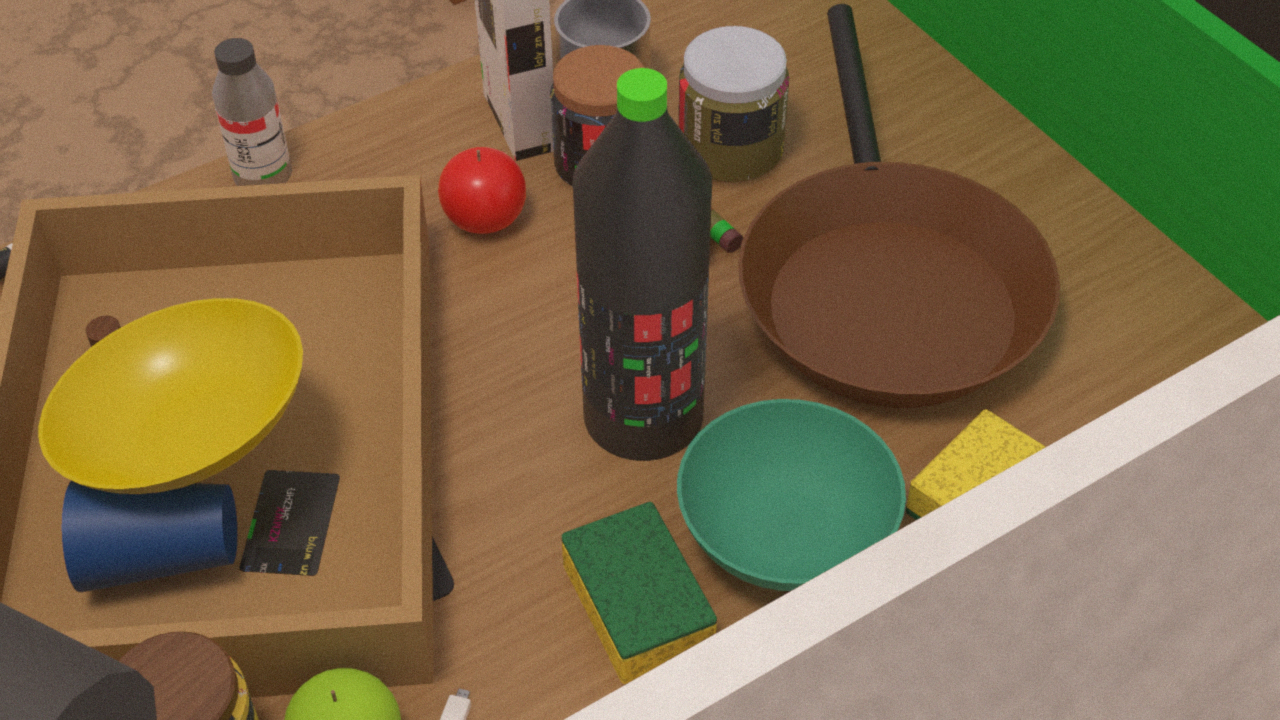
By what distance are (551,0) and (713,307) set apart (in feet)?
4.987

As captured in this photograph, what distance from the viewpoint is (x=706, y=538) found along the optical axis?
115.5 centimetres

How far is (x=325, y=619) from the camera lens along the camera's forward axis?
1.053 meters

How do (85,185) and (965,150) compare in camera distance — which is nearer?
(965,150)

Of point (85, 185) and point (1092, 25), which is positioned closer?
point (1092, 25)

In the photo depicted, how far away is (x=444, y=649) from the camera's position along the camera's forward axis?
1126 millimetres

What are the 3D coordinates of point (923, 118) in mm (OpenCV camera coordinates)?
(242, -206, 1464)

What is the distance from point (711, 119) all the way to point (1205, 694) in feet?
2.175

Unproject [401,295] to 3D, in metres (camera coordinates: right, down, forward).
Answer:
(-0.185, -0.050, 1.328)

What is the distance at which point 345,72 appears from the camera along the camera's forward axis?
2.619 meters

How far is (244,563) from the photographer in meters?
1.166

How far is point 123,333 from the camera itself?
120.3cm

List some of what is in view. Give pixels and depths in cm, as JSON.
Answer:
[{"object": "jar", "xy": [735, 101], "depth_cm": 134.5}, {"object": "bowl", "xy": [788, 491], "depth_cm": 120.3}]

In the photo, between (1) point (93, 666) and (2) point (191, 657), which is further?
(2) point (191, 657)

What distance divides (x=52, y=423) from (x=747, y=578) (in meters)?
0.476

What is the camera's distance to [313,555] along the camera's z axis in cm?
117.0

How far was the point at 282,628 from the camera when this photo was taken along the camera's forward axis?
1049 millimetres

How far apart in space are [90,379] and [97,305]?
0.151 meters
